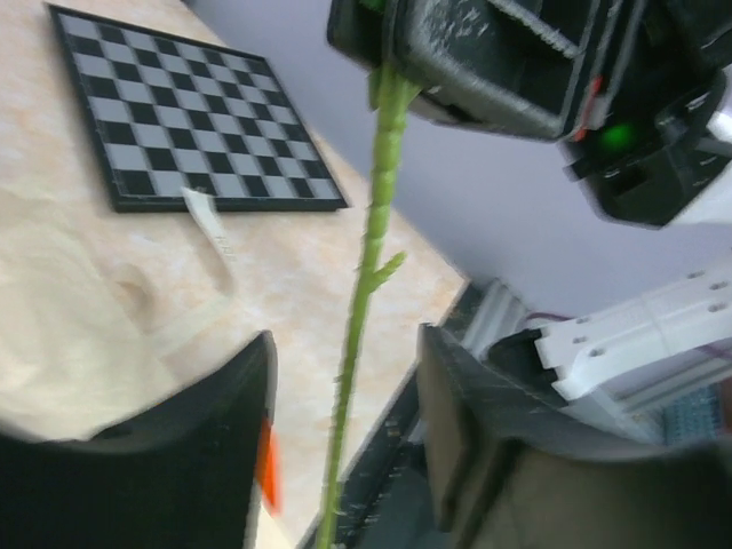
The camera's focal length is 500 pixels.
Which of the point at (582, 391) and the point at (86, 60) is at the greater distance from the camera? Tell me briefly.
Looks like the point at (86, 60).
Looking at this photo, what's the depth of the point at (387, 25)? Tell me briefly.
Somewhere near 0.107 m.
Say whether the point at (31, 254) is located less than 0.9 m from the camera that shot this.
yes
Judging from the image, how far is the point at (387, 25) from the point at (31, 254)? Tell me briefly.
Just about 0.360 m.
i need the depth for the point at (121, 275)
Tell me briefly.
Somewhere near 0.456 m.
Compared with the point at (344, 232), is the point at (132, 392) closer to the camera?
yes
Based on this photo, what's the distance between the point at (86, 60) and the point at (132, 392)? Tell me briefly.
Around 0.421 m.
